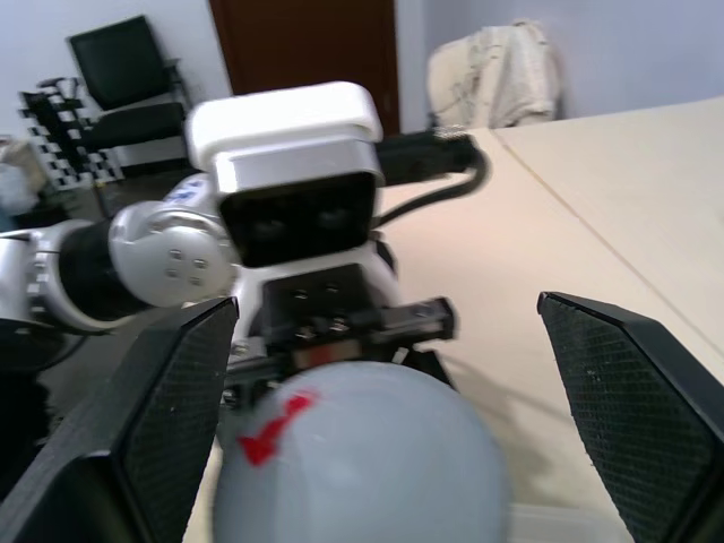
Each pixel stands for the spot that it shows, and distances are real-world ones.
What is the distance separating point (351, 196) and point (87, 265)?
175 millimetres

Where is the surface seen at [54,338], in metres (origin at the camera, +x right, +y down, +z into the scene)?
(-0.174, 0.041, 0.253)

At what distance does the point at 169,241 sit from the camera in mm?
218

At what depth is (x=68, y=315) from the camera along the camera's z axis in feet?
0.776

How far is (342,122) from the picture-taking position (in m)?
0.117

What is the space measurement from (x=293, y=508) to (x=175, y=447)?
2.1cm

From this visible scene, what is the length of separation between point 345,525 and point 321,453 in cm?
1.2

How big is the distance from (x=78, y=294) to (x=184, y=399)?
0.202 m

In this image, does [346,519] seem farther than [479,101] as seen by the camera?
No

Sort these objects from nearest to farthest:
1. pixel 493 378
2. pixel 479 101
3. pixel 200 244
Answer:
pixel 200 244
pixel 493 378
pixel 479 101

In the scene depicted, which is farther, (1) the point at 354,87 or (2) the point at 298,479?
(1) the point at 354,87

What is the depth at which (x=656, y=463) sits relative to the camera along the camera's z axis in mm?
65

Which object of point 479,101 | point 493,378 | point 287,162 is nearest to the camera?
point 287,162

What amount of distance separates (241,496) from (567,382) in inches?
2.63

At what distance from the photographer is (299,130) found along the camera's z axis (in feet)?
0.367

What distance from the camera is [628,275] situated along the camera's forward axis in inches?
14.84

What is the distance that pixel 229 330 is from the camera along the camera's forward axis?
0.092m

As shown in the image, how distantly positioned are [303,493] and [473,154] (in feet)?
0.419

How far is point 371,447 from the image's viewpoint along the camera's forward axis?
76 millimetres

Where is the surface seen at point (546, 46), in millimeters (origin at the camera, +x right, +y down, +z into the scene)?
(458, -538, 1082)

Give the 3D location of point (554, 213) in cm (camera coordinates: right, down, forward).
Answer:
(20.5, -5.7, 46.7)

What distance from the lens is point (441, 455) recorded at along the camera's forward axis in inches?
3.05

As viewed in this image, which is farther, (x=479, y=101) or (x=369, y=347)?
(x=479, y=101)
